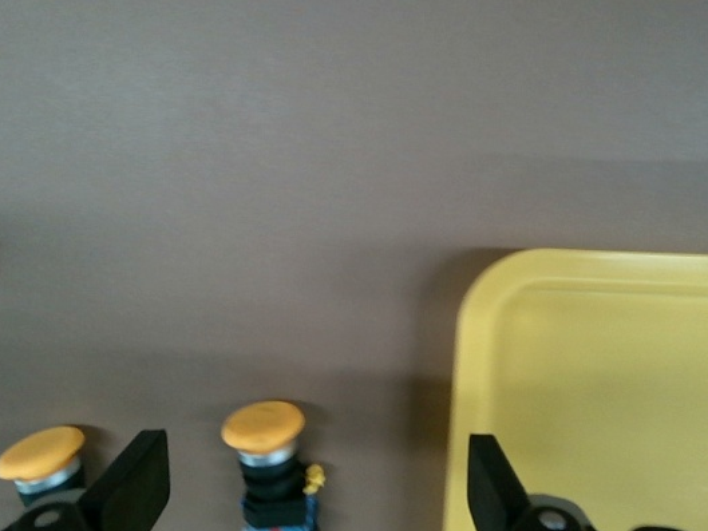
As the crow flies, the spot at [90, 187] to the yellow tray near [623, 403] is 29.0 centimetres.
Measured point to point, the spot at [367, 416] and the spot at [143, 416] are 12.0 centimetres apart.
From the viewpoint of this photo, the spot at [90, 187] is 25.9 centimetres away.
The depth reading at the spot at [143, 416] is 27.8 centimetres.
